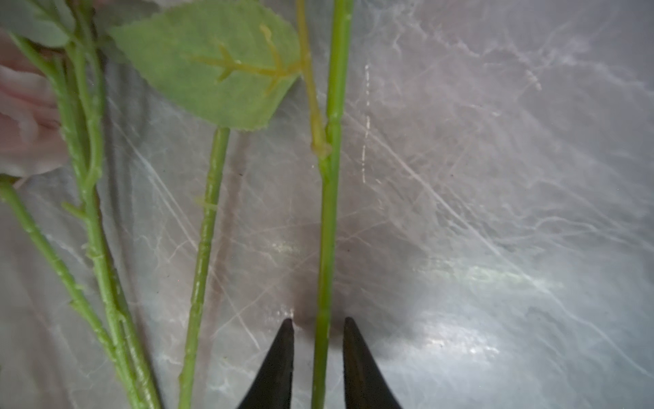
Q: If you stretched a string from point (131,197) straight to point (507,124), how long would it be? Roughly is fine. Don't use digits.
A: Sixteen centimetres.
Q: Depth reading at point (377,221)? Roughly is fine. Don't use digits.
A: Nine centimetres.
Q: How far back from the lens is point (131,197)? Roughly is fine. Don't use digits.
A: Eleven centimetres.
